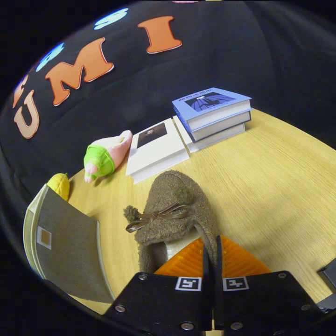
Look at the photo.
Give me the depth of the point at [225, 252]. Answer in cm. 9.8 cm
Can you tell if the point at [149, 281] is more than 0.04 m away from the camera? yes
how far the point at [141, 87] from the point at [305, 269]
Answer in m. 0.821 m
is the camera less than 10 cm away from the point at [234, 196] no
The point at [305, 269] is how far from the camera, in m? 0.083 m
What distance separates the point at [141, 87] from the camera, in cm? 60.8 cm
